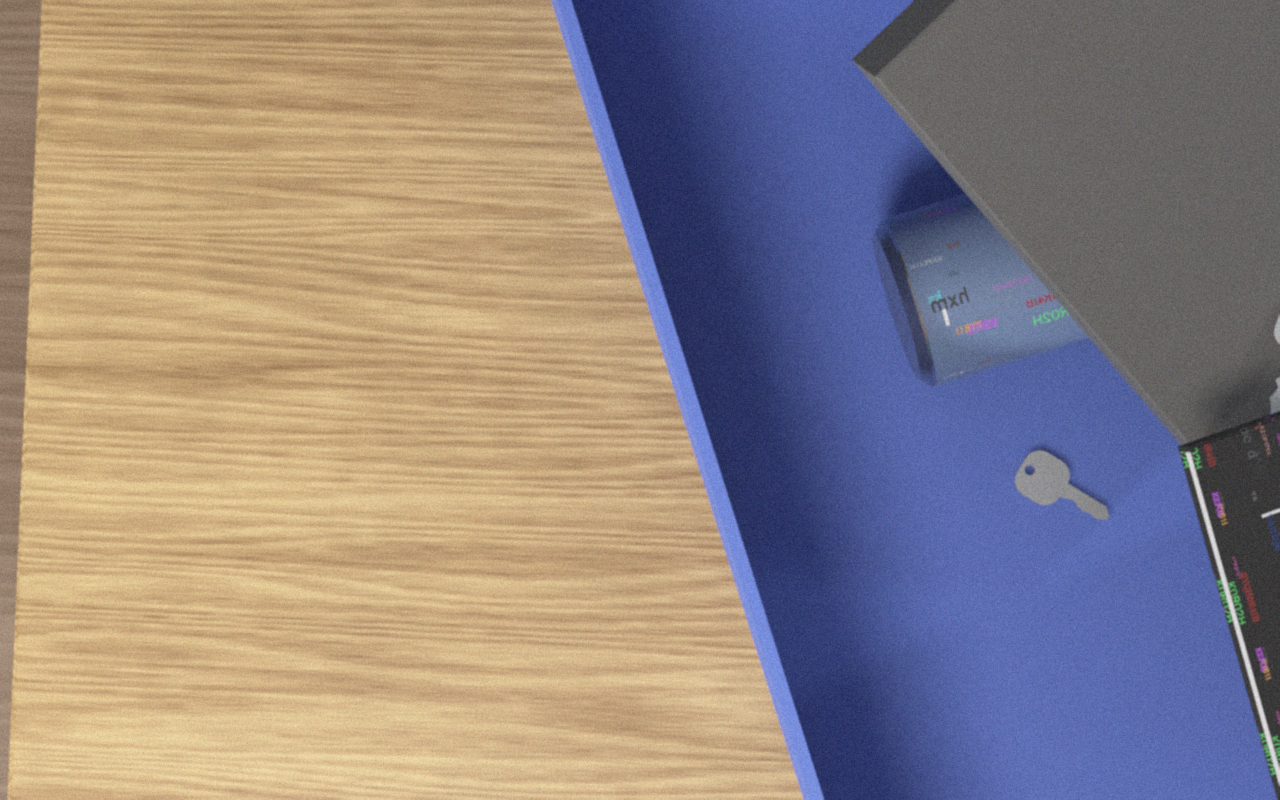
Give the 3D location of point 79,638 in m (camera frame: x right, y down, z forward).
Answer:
(-0.218, 0.093, 1.218)

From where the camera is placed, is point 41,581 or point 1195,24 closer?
point 1195,24

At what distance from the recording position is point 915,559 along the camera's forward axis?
1.215m

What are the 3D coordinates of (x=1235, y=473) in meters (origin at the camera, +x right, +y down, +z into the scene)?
(0.213, 0.026, 1.119)

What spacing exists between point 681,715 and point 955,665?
108mm

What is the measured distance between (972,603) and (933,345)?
0.117 m

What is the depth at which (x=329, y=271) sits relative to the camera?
1.220 metres

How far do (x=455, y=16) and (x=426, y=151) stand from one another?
0.054 meters

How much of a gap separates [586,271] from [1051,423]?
191 millimetres

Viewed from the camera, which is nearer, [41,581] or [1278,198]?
[1278,198]

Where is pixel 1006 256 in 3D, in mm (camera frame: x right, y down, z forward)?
(135, -53, 1152)

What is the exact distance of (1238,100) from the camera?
1108 millimetres

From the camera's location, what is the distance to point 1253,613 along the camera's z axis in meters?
1.122

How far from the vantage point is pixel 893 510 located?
1.216 m

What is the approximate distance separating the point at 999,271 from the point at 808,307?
9.4 cm

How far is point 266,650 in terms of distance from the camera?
1218 millimetres

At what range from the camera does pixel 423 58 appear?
48.11 inches

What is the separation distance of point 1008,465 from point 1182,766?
0.443 ft

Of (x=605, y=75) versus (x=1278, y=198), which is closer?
(x=1278, y=198)

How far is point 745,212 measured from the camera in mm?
1218

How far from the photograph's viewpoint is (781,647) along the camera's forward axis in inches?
47.83
